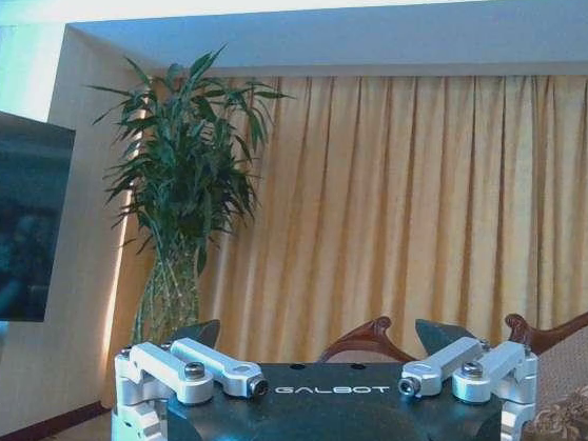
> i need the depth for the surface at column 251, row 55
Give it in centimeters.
244.4
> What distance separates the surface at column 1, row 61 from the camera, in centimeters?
233.6
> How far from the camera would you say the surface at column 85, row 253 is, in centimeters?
252.4
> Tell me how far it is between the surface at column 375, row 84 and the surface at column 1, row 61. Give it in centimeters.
216.9
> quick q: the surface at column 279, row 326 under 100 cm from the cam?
nope
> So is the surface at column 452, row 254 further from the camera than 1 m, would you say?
yep
